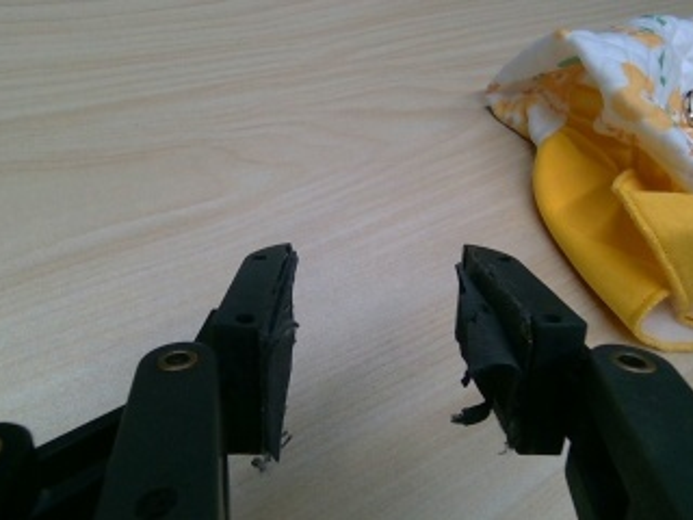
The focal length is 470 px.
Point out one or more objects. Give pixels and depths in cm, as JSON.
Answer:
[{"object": "garment", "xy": [657, 163], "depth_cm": 16.8}]

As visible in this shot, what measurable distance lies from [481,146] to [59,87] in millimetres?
173

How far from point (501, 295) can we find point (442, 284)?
2.90 inches

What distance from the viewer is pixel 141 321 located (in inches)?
5.18

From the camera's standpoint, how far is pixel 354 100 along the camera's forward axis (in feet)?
0.680

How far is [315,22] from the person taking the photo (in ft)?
0.785

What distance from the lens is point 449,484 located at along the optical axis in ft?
0.399

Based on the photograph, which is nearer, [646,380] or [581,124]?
[646,380]

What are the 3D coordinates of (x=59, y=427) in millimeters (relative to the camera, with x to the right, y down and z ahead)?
(-70, 41, 112)

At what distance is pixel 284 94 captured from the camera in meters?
0.201

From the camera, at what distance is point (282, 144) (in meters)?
0.184

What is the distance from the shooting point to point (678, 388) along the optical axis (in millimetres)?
64

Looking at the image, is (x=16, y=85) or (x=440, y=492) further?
(x=16, y=85)

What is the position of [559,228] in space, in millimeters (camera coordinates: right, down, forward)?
(79, -12, 176)

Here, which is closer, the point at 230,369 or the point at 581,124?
the point at 230,369

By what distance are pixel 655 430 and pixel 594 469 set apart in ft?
0.050

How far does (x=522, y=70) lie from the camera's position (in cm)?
20.1
